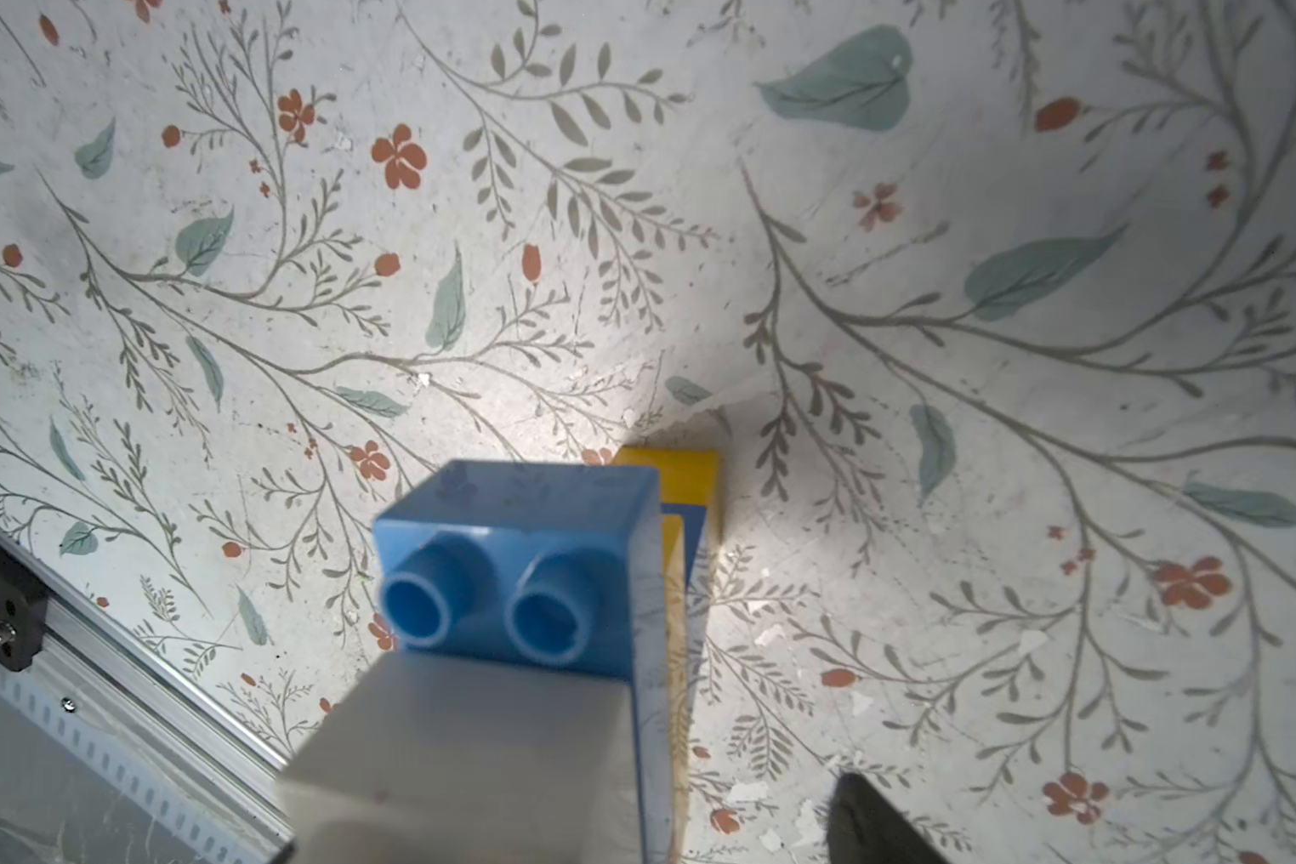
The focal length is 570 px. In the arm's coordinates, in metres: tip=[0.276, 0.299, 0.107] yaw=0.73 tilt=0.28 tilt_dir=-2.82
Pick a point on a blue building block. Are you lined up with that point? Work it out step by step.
Blue building block: at (520, 550)
Going straight down, the gripper lands at: (696, 535)
Offset right in the picture ≈ -0.007 m
Offset up in the picture ≈ 0.051 m (as if seen from straight overhead; perspective puts the point's pixel below the landing spot)
Picture right, in the arm's axes = (cos(yaw), sin(yaw)) = (cos(0.73), sin(0.73)) = (0.745, 0.667)
Picture up, in the arm's axes = (-sin(yaw), cos(yaw)) = (-0.667, 0.745)
Move = offset right · picture right + offset up · picture up = -0.007 · (0.745, 0.667) + 0.051 · (-0.667, 0.745) = (-0.039, 0.033) m
Target = tip + move = (0.276, 0.299) + (-0.039, 0.033) = (0.237, 0.332) m
Distance to move = √((-0.039)² + 0.033²) = 0.051 m
Lined up (within 0.02 m)? 0.051 ≥ 0.02, so no
